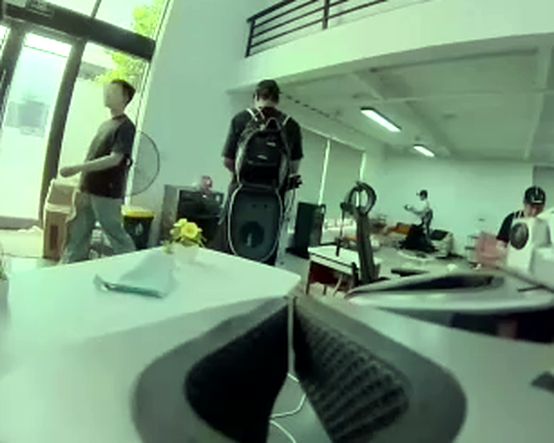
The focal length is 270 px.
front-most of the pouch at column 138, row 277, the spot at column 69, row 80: pouch at column 138, row 277
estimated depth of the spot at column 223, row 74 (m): 3.56
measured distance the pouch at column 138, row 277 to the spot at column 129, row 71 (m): 3.46
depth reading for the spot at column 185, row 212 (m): 2.99
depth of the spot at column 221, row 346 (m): 0.08
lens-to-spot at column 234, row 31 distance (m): 3.45
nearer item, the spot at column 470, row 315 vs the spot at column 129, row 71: spot at column 470, row 315
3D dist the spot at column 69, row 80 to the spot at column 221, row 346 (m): 3.89
